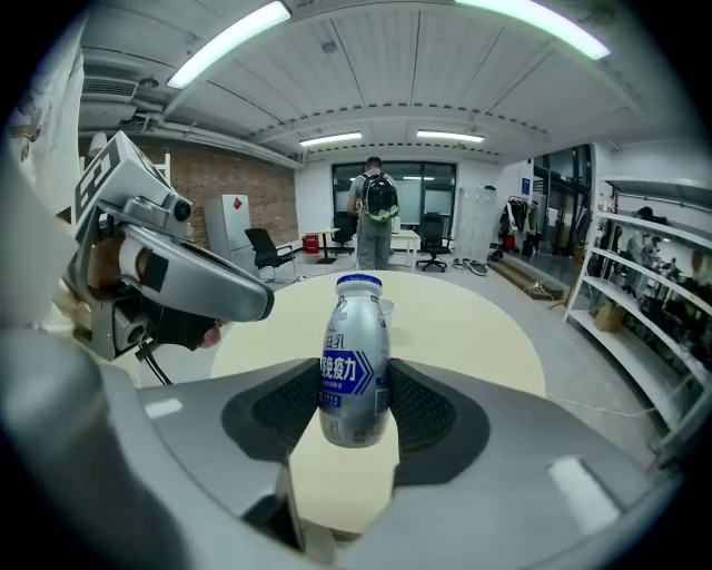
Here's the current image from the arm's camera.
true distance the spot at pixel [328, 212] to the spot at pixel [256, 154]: 2.60 m
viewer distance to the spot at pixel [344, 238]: 4.55 m
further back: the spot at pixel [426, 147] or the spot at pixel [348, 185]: the spot at pixel [348, 185]
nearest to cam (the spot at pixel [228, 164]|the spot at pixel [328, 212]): the spot at pixel [228, 164]
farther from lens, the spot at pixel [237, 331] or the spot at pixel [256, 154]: the spot at pixel [256, 154]
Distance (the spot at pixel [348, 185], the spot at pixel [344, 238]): 1.81 m
